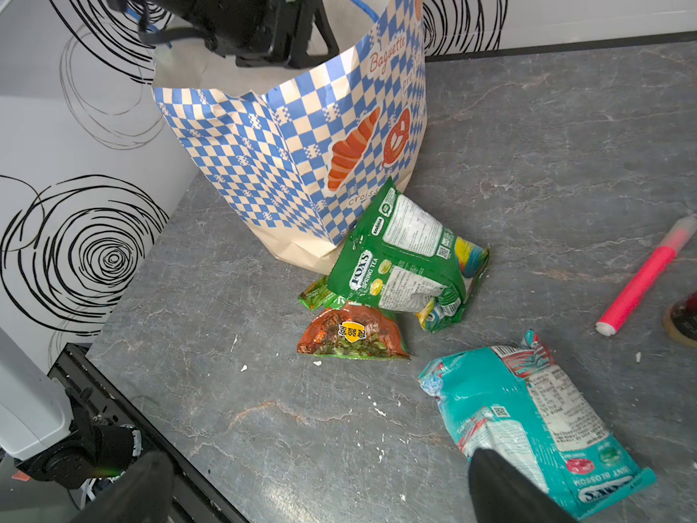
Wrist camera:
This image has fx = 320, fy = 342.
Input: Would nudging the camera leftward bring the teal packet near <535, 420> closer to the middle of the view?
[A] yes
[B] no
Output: B
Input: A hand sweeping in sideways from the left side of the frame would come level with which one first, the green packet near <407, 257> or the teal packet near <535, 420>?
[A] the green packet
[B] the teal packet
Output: A
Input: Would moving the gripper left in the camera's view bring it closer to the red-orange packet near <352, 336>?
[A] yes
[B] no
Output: B
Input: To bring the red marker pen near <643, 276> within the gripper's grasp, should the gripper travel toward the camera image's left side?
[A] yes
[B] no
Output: B
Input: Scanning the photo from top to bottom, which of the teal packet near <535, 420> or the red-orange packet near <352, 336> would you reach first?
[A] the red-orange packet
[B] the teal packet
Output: A
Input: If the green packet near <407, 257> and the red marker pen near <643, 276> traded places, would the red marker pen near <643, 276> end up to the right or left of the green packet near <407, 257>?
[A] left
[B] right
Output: A
